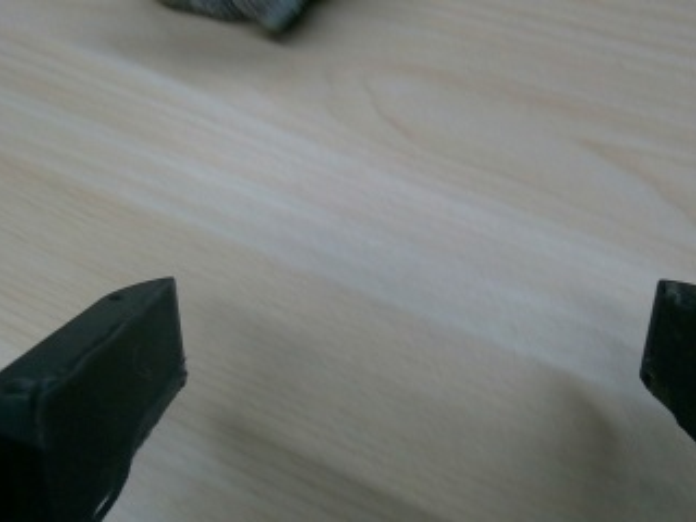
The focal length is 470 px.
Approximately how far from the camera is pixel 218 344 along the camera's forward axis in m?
0.113

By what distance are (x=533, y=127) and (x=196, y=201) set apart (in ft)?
0.329

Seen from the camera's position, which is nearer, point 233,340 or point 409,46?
point 233,340

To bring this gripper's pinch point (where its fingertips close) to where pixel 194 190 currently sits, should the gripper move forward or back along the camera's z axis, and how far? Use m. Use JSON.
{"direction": "forward", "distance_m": 0.022}

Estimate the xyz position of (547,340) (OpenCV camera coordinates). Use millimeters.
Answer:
(47, 19, 109)

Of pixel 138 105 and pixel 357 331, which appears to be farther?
pixel 138 105

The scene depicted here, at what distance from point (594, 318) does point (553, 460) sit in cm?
3.5

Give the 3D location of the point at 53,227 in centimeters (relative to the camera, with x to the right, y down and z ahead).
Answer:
(-7.9, -0.9, 13.0)

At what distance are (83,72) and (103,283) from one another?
0.264ft

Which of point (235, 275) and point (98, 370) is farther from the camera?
point (235, 275)

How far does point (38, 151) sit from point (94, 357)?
10.9 centimetres

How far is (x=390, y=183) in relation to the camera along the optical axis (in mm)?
132

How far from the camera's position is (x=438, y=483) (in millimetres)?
97

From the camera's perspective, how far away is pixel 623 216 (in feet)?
0.406

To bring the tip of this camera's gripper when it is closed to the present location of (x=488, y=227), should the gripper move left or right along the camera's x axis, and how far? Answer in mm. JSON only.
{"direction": "right", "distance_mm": 23}

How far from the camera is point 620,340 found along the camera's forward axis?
10.9 cm

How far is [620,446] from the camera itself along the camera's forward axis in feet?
0.322

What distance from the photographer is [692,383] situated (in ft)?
0.236

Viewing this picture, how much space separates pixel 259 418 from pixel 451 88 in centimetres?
11.2

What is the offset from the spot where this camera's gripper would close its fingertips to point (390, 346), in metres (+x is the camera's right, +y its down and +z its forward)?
(-0.004, 0.014, -0.001)

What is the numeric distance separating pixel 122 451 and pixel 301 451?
42mm

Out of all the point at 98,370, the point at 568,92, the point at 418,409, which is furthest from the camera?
the point at 568,92

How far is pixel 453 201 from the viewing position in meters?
0.128

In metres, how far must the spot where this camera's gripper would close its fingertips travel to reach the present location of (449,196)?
0.033

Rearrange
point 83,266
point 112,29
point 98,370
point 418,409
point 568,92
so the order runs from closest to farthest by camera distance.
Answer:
1. point 98,370
2. point 418,409
3. point 83,266
4. point 568,92
5. point 112,29

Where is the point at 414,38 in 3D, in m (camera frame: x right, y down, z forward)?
(0.023, -0.076, 0.159)

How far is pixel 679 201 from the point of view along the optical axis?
125mm
